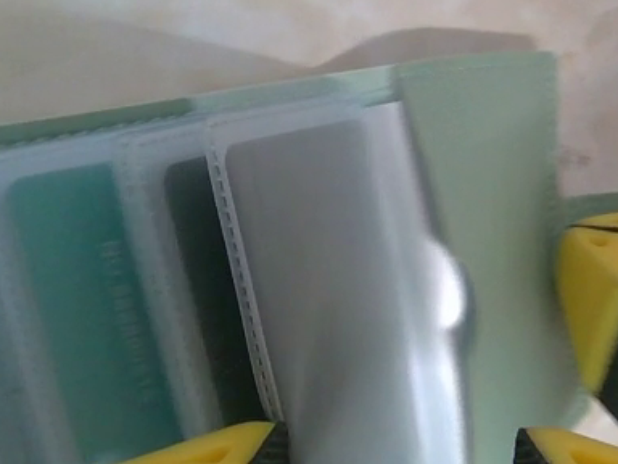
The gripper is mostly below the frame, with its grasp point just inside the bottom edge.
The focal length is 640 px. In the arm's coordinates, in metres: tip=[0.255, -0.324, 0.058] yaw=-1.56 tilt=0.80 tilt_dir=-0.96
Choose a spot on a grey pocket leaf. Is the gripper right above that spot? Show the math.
Grey pocket leaf: at (343, 316)
Where the gripper would land: (296, 405)
Gap right in the image ≈ 0.013 m
Gap up in the image ≈ 0.014 m
Image right, in the arm's axes = (cos(yaw), sin(yaw)) = (cos(-1.56), sin(-1.56)) = (0.011, -1.000)
Image up, in the arm's axes = (-sin(yaw), cos(yaw)) = (1.000, 0.011)
Move = gap right · image right + gap up · image up = 0.013 · (0.011, -1.000) + 0.014 · (1.000, 0.011) = (0.014, -0.013) m
Target = tip + move = (0.255, -0.324) + (0.014, -0.013) = (0.269, -0.337) m
Distance to move = √(0.014² + (-0.013)²) = 0.019 m
Lined up (within 0.02 m)? 0.019 < 0.02, so yes
